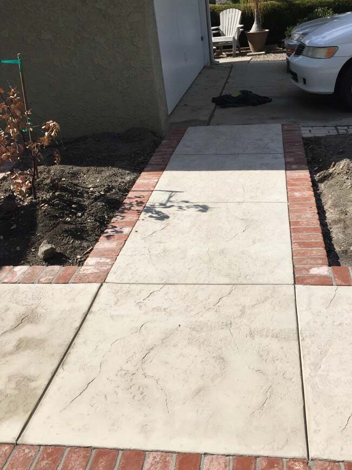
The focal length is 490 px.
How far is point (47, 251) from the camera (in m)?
4.215
